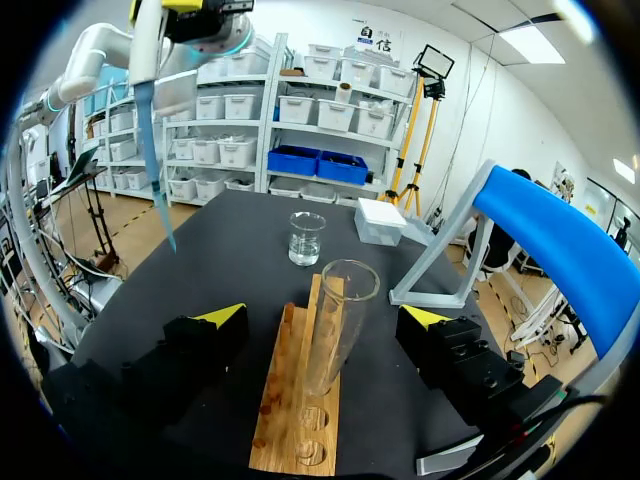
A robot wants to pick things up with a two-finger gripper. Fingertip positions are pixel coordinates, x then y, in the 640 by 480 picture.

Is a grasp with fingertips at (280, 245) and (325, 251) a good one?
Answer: No

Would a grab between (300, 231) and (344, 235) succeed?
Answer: No

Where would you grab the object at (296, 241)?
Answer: [[283, 231], [329, 236]]

